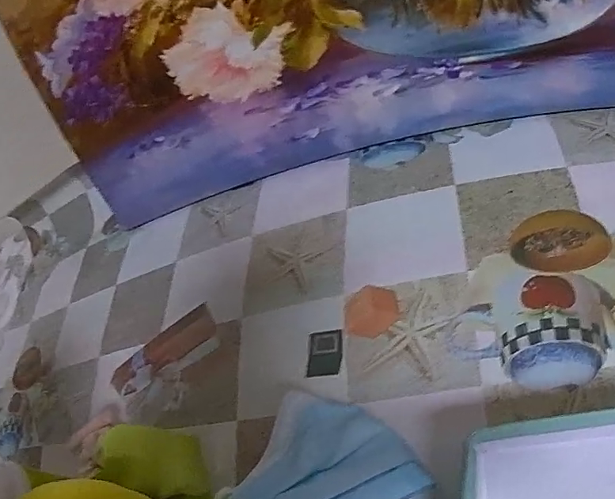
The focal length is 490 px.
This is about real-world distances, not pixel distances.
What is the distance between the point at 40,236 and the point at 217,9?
33.2 cm

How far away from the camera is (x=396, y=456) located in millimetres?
182

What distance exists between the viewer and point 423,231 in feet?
0.86

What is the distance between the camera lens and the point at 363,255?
0.27m

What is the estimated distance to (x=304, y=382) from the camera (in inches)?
9.52

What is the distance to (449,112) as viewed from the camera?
29.3 cm

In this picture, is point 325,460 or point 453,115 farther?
point 453,115

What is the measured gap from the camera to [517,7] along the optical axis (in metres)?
0.24

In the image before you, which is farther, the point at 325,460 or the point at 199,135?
the point at 199,135

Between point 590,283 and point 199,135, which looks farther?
point 199,135

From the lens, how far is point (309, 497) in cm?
17.3

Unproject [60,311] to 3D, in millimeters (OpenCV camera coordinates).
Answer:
(-224, 40, 396)

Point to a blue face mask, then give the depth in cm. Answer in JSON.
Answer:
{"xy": [328, 480], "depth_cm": 17.7}

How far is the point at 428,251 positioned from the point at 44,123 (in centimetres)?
41.6

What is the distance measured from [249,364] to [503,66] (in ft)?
0.75

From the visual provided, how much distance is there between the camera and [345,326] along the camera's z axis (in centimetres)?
24.9

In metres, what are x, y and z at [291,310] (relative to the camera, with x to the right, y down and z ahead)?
(-0.009, 0.034, 0.271)

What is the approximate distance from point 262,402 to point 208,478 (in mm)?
52
